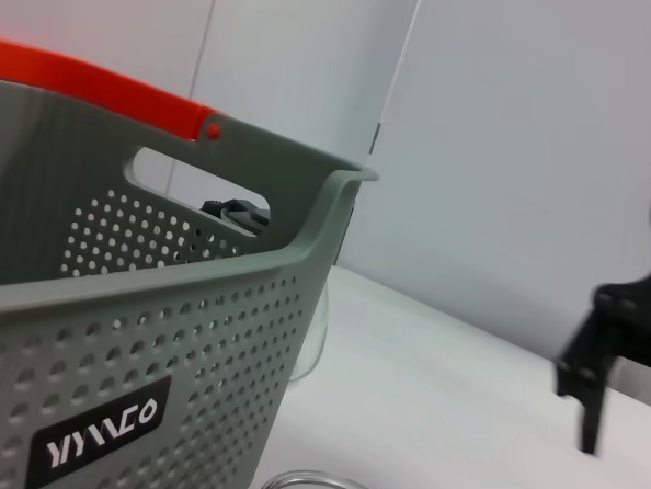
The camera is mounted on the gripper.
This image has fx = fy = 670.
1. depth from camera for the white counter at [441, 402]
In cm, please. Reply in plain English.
The camera is 58.1 centimeters from the white counter at [441, 402].
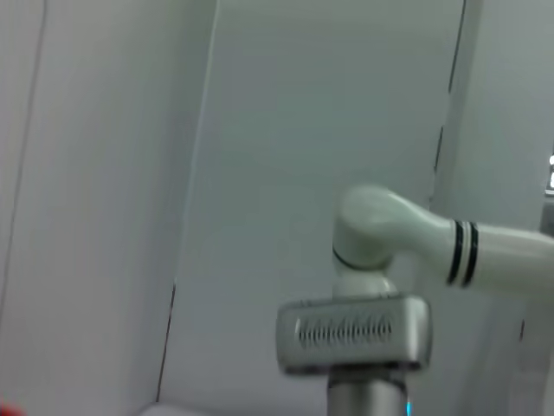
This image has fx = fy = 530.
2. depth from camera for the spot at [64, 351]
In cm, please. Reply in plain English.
The camera is 63.7 centimeters from the spot at [64, 351].
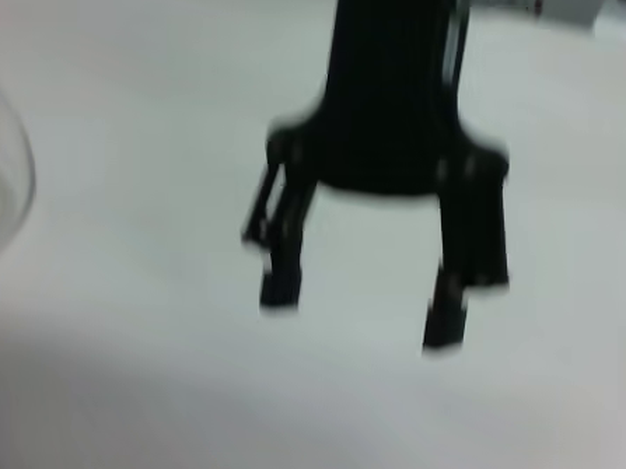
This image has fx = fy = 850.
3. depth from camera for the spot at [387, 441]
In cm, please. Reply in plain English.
The camera is 41.8 centimeters from the spot at [387, 441].
